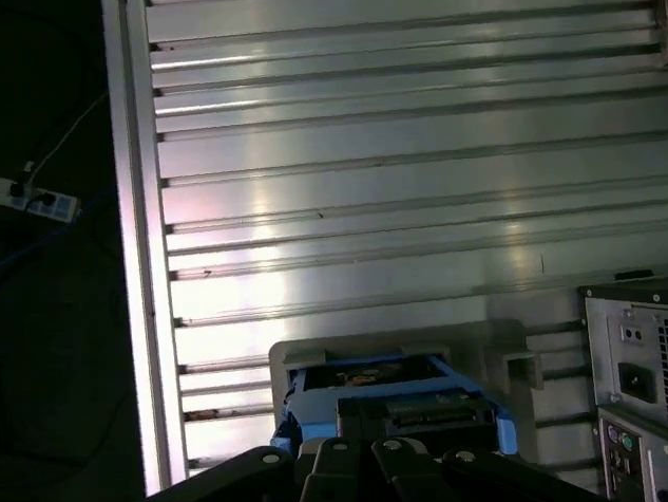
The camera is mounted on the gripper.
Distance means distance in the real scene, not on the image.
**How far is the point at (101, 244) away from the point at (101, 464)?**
I get 60.1 cm.

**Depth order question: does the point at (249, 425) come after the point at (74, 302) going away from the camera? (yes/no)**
No

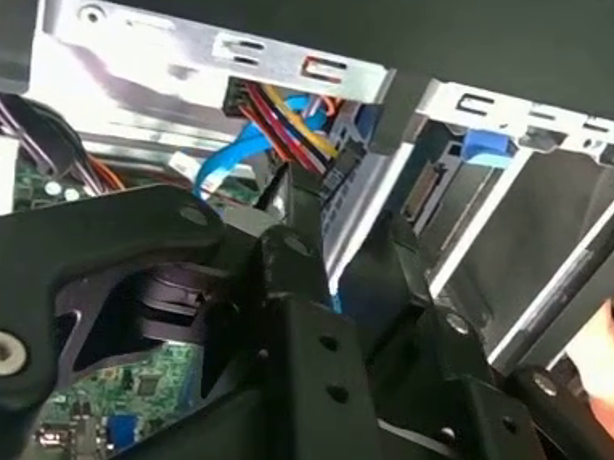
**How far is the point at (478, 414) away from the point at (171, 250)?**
I get 5.5 cm.

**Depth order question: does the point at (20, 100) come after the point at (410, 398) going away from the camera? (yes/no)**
Yes

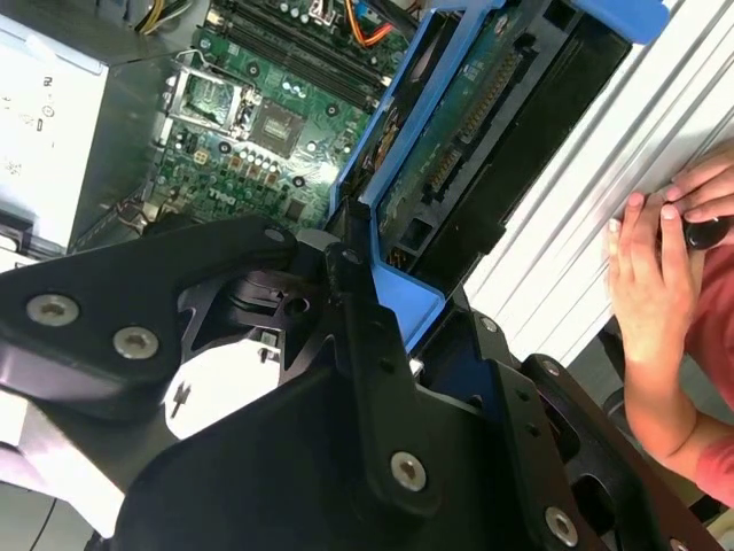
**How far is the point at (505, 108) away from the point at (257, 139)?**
I get 34.4 cm.

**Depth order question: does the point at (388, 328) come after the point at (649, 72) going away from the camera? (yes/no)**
No

